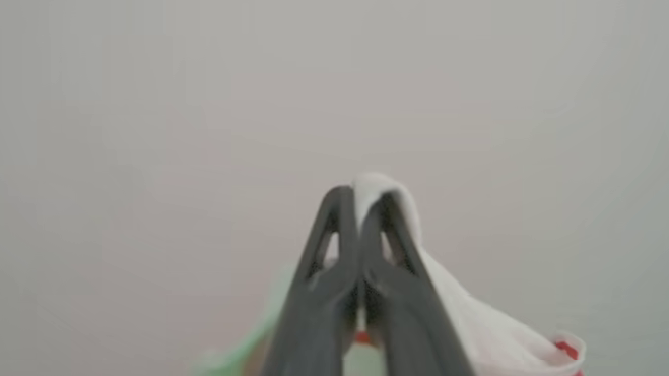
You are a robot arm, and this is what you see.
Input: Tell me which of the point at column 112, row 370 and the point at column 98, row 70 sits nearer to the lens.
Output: the point at column 98, row 70
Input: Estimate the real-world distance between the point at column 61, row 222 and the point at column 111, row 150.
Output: roughly 5.2 centimeters
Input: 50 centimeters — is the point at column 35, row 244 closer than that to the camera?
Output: yep
